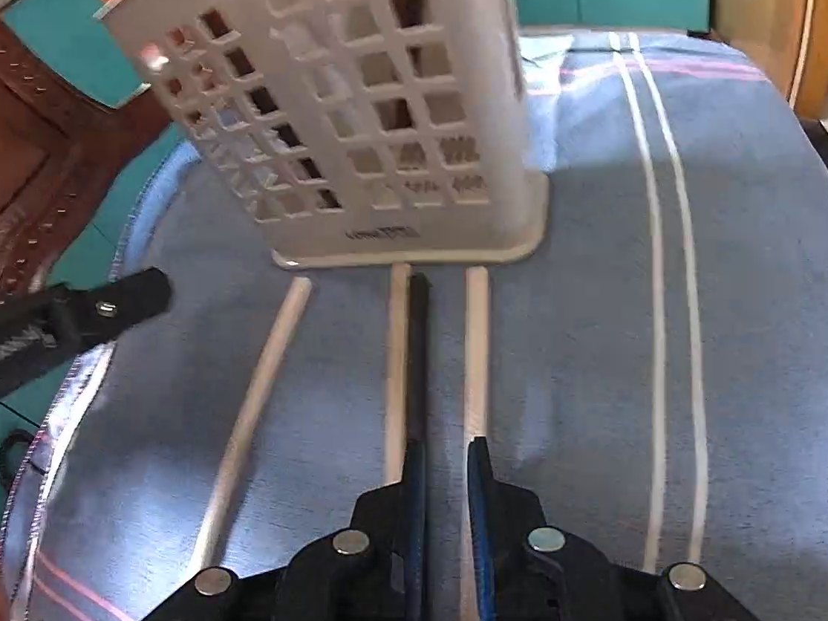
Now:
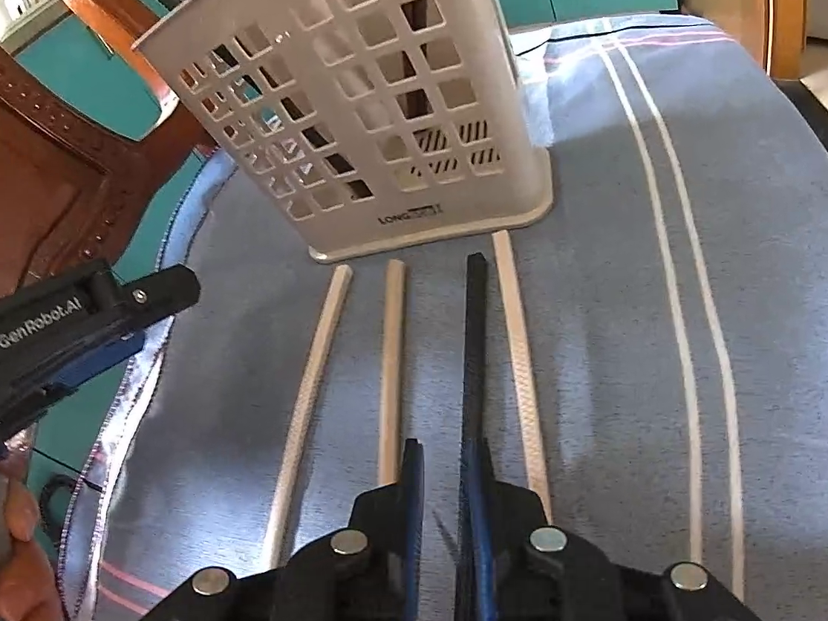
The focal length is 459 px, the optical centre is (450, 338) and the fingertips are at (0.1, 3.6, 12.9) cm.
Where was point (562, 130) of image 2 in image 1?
[566, 155]
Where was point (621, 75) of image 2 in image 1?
[640, 102]
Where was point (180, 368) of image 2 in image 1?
[129, 359]
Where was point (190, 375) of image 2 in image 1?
[138, 368]
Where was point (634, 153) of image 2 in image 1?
[642, 195]
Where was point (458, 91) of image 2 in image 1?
[445, 106]
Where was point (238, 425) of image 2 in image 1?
[181, 425]
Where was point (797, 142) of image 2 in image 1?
[813, 187]
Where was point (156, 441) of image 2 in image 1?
[97, 437]
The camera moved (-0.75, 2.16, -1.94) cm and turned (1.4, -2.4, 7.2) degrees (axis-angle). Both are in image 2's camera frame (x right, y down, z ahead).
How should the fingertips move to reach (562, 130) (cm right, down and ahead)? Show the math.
In image 1: (566, 155)
Lens distortion: too large to triangulate
Depth by eye ≈ 22.5 cm
Right of the camera ≈ 6.1 cm
Down from the camera ≈ -11.3 cm
From the fingertips = (right, down, depth) - fingertips = (6.1, -11.3, 22.5) - (0.1, 3.6, 12.9) = (6.0, -14.9, 9.6) cm
Between the fingers? no
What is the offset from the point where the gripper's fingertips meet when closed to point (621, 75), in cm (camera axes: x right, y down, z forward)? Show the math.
In image 1: (640, 102)
Lens distortion: too large to triangulate
Depth by eye ≈ 22.7 cm
Right of the camera ≈ 10.2 cm
Down from the camera ≈ -15.7 cm
From the fingertips = (right, down, depth) - fingertips = (10.2, -15.7, 22.7) - (0.1, 3.6, 12.9) = (10.1, -19.3, 9.8) cm
Between the fingers? no
